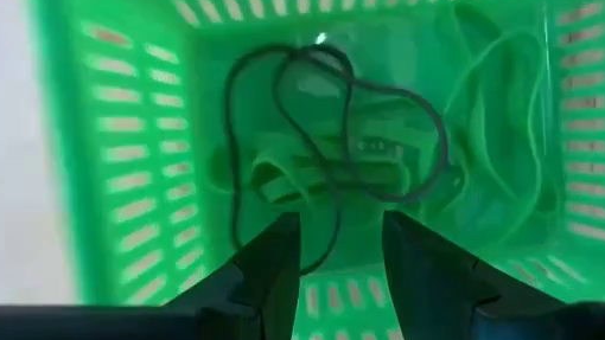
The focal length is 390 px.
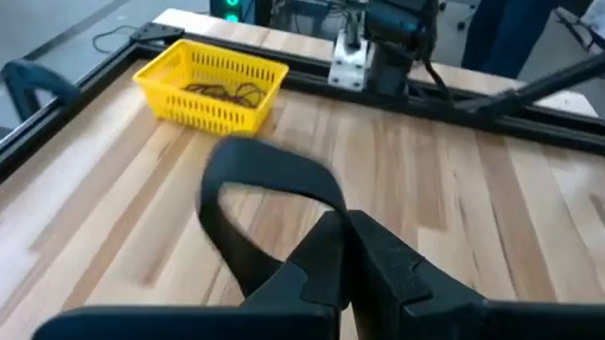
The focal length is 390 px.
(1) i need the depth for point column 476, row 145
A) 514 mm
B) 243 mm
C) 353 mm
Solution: A) 514 mm
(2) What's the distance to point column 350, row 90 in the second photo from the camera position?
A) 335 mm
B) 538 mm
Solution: B) 538 mm
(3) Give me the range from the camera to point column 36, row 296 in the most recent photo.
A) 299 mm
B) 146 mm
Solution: A) 299 mm
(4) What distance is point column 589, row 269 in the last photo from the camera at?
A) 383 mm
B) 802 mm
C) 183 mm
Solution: A) 383 mm
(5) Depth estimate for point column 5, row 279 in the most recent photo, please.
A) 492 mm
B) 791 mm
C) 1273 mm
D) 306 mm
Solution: D) 306 mm
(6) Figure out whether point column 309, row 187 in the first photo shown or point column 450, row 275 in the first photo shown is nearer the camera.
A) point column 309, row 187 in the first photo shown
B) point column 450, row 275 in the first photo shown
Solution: B) point column 450, row 275 in the first photo shown
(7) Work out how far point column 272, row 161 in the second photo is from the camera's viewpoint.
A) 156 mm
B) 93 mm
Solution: B) 93 mm
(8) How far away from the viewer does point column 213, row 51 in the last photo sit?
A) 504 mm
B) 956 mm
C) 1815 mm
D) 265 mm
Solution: A) 504 mm
